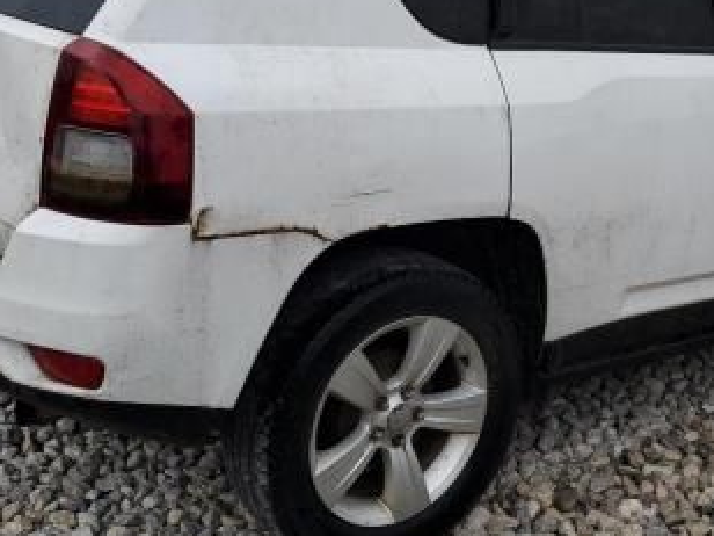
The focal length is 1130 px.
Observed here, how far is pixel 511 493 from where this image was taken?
3.25 m

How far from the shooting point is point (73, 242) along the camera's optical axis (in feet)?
7.52

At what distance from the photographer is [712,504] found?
127 inches

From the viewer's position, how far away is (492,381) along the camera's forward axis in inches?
112

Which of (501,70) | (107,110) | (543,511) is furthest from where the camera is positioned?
(543,511)

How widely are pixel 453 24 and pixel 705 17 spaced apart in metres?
0.91

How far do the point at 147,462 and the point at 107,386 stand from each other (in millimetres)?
992

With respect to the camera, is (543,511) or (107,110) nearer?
(107,110)

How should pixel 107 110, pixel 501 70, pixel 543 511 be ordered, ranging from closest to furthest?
pixel 107 110 → pixel 501 70 → pixel 543 511

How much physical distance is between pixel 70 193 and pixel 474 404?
113 centimetres

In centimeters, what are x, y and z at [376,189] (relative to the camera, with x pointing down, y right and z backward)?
(-18, 4, -249)

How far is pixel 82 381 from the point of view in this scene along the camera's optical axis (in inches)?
93.8

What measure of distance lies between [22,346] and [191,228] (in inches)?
17.6

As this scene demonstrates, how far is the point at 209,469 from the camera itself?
3.30m

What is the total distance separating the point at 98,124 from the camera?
226 cm

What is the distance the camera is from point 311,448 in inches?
104

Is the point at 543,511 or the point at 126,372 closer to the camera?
the point at 126,372

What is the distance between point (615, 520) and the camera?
315cm

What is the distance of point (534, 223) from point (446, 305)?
0.32 m

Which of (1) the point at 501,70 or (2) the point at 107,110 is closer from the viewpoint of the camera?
(2) the point at 107,110

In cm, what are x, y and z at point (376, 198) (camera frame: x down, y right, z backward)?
(-16, 4, -250)

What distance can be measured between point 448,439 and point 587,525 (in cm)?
53

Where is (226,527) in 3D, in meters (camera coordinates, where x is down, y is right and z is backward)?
(0.67, -0.34, -3.05)
